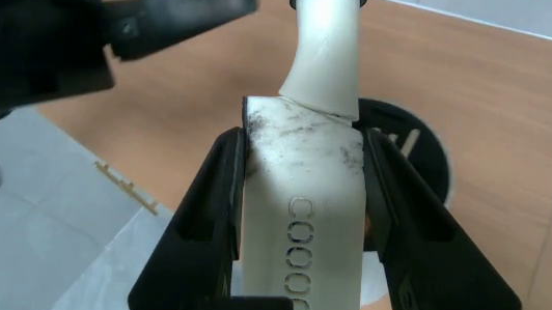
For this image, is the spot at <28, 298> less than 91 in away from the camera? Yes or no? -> Yes.
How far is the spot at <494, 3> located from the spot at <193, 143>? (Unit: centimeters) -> 59.1 cm.
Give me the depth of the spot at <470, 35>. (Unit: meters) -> 0.613 m.
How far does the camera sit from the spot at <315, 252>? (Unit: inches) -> 4.9 in.
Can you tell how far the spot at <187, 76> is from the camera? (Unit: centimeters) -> 68.4 cm.
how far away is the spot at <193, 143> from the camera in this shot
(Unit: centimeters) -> 58.1 cm.
